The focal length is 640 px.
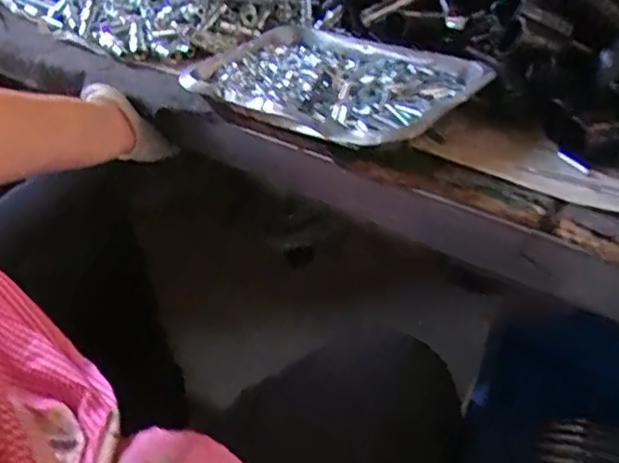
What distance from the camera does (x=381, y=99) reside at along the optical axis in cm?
55.6

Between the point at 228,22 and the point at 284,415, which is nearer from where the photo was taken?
the point at 284,415

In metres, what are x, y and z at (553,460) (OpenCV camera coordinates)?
(0.220, 0.206, 0.572)

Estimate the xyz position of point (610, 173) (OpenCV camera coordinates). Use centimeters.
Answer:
(22.5, -4.3, 47.6)

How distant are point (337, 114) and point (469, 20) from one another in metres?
0.232

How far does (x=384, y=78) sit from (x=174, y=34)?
0.278m

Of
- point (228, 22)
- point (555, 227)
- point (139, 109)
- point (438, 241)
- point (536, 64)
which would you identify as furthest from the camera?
point (228, 22)

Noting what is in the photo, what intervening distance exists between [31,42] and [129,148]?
27.8 cm

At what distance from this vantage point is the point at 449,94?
55.1 centimetres

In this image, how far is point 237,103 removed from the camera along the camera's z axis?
0.556 metres

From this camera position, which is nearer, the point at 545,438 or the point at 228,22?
the point at 545,438

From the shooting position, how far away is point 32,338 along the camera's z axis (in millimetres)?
514

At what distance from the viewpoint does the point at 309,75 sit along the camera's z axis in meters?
0.603

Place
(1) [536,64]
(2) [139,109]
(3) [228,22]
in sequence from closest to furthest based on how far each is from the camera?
1. (1) [536,64]
2. (2) [139,109]
3. (3) [228,22]

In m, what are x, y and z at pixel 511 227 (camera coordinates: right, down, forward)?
(0.143, -0.003, 0.451)

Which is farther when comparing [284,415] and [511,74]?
[511,74]

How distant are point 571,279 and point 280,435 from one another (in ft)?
0.754

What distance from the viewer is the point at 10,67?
794 mm

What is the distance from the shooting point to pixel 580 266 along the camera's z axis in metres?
0.426

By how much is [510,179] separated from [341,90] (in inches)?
7.01

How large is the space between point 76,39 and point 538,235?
0.611 m

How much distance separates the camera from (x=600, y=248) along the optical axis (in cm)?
41.0

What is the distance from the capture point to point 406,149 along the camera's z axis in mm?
523
